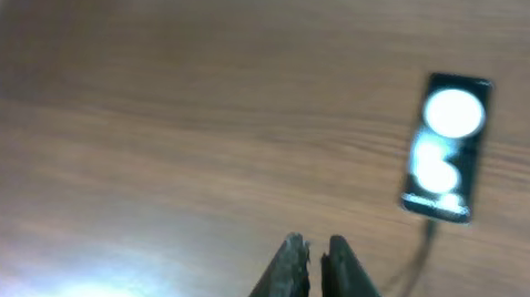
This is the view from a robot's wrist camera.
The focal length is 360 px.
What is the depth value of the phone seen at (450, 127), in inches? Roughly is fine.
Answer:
I'd say 16 in.
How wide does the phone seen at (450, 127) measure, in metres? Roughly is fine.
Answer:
My estimate is 0.07 m.
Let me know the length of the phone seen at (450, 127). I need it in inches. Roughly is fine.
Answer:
My estimate is 7 in.
